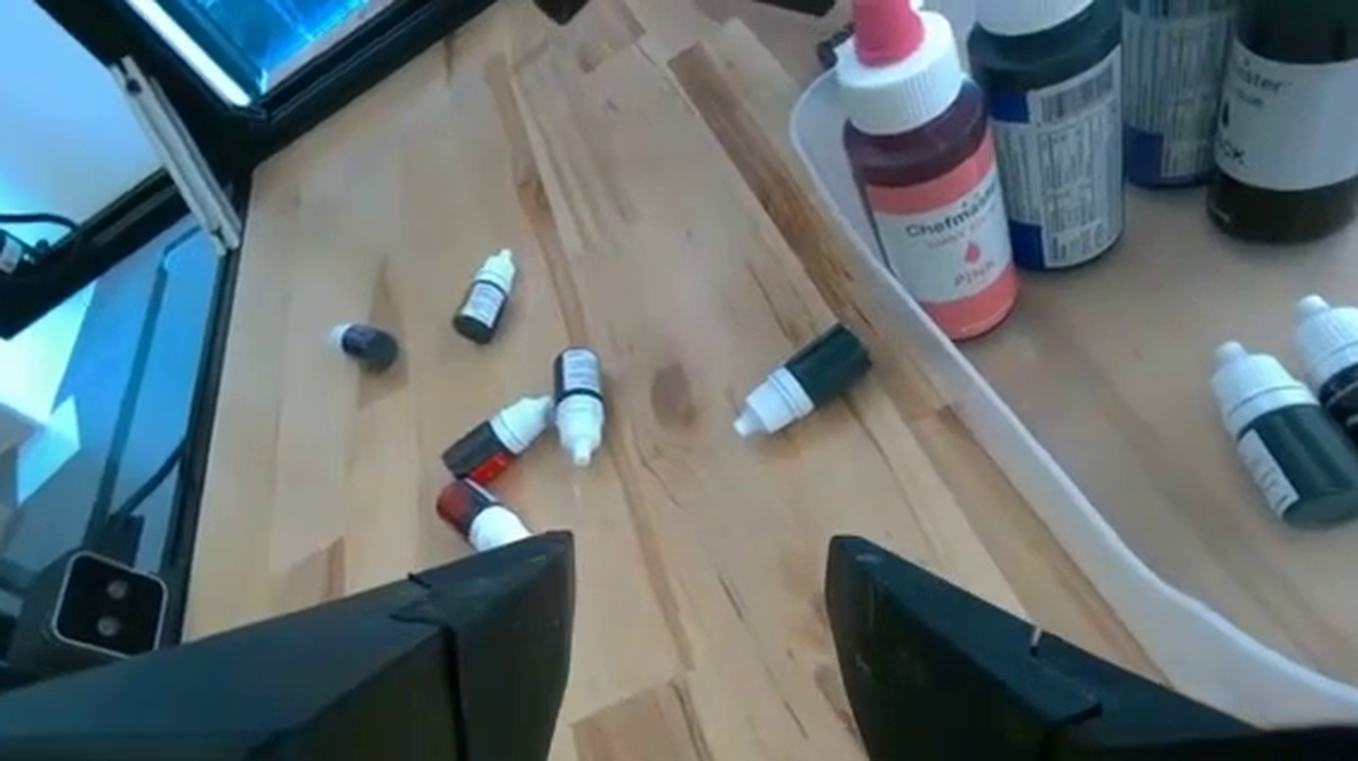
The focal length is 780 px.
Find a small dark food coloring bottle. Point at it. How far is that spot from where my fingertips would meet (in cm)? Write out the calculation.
Where the fingertips would meet: pixel (711, 565), depth ~ 10.9 cm
Small dark food coloring bottle: pixel (1306, 467), depth ~ 17.1 cm
Forward = object depth - fingertip depth = 17.1 - 10.9 = 6.2 cm
Right of the fingertips ~ 13.8 cm
Down from the fingertips ~ -1.1 cm
Distance = sqrt(forward**2 + right**2 + down**2) = sqrt(6.2**2 + 13.8**2 + (-1.1)**2) = 15.2 cm
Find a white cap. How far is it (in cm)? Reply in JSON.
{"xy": [1253, 384], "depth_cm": 18.6}
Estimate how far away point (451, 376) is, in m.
0.36
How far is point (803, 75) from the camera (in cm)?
35.9
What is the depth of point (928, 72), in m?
0.18
